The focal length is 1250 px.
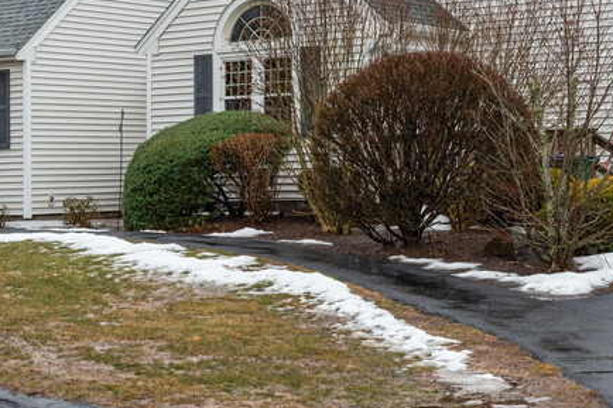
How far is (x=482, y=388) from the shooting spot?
28.4 ft

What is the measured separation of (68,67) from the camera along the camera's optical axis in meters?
24.6

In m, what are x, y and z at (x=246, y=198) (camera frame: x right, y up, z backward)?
(-0.96, 0.09, -19.87)

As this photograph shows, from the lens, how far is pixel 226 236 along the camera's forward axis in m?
18.7

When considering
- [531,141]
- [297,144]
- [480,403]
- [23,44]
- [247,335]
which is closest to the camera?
[480,403]

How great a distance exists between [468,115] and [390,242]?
224cm

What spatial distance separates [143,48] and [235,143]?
502 cm

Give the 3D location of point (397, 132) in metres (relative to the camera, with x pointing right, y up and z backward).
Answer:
(1.14, 0.91, -15.61)

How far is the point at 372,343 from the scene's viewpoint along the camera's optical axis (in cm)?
1031

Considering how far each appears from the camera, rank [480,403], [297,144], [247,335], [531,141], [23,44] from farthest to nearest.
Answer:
[23,44] > [297,144] > [531,141] > [247,335] > [480,403]

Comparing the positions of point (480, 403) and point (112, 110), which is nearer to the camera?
point (480, 403)

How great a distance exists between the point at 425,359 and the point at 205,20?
1411 centimetres

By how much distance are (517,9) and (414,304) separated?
9586 mm

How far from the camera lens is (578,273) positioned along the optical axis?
13921mm

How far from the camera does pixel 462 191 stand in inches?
624

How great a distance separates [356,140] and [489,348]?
6.19 metres

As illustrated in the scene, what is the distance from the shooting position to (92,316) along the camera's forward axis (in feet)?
39.0

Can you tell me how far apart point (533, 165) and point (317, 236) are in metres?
4.63

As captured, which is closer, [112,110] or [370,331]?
[370,331]

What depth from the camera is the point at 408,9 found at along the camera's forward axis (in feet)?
68.5

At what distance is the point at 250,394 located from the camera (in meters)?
8.49

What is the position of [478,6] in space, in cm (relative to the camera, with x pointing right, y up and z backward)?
(285, 329, -2064)

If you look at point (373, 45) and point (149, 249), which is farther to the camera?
point (373, 45)
